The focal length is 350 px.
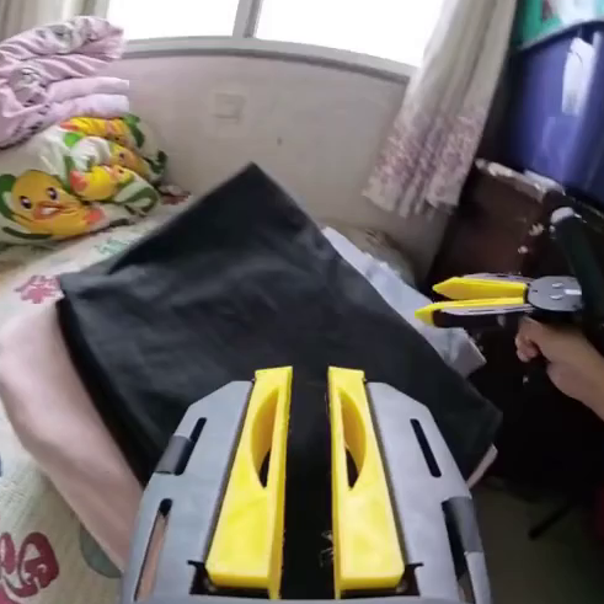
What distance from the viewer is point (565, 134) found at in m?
0.60

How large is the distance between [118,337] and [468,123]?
100.1 cm

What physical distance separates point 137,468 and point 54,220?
0.86 m

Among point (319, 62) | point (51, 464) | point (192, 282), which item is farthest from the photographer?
point (319, 62)

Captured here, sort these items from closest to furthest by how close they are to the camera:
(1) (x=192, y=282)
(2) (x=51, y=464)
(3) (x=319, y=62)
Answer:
(2) (x=51, y=464) → (1) (x=192, y=282) → (3) (x=319, y=62)

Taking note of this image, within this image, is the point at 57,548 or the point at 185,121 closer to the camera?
the point at 57,548

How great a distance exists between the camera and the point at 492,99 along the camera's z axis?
2.599 feet

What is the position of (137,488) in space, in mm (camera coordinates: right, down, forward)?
(-111, 119, 190)

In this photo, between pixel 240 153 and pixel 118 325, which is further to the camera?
pixel 240 153

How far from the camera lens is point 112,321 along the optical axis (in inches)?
9.86

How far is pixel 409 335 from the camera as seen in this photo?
289 mm

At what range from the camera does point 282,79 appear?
1.10 meters

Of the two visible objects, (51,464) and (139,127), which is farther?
(139,127)

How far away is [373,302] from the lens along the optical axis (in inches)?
11.84

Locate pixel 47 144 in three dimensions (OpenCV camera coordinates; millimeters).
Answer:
(-627, -422, 692)

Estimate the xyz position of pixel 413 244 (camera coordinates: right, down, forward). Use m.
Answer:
(0.413, -0.224, 1.250)

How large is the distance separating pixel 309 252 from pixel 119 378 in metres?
0.20

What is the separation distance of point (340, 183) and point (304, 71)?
0.42 m

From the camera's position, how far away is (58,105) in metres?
0.72

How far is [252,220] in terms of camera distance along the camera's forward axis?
0.33 meters

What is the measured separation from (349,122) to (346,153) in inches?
4.28

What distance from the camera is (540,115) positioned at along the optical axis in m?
0.72

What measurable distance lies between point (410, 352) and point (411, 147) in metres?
0.84
